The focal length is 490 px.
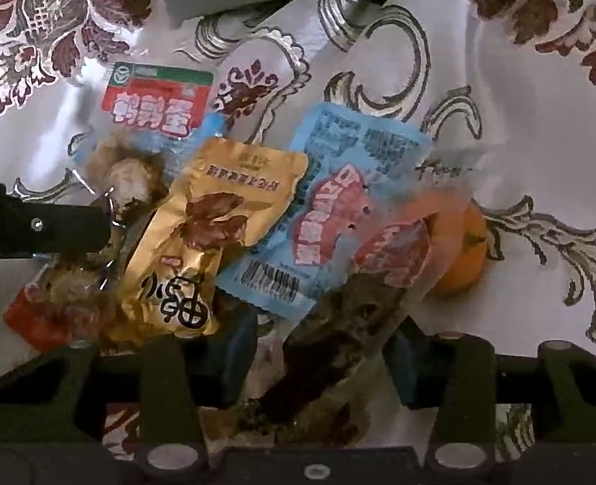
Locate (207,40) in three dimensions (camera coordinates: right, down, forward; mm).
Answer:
(-56, -122, 279)

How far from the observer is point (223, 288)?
188 millimetres

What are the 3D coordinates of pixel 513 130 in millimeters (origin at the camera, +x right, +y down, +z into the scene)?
(89, -45, 184)

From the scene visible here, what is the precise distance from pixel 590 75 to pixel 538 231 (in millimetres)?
72

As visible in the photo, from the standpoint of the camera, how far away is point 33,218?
0.137 metres

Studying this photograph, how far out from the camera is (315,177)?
192 millimetres

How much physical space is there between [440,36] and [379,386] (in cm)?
15.0

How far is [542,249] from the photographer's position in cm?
16.2

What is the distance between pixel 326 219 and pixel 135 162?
0.301ft

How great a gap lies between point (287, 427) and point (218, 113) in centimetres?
15.6

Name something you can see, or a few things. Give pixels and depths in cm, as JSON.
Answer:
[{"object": "dark-meat pouch", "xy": [345, 335], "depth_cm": 14.4}]

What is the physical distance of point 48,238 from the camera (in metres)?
0.142

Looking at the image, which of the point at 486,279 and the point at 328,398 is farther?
the point at 486,279

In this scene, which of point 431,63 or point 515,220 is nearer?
point 515,220

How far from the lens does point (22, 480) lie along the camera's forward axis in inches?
1.93

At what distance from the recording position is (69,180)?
253 millimetres

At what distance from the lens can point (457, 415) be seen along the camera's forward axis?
2.66 inches

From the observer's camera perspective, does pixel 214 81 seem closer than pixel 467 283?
No
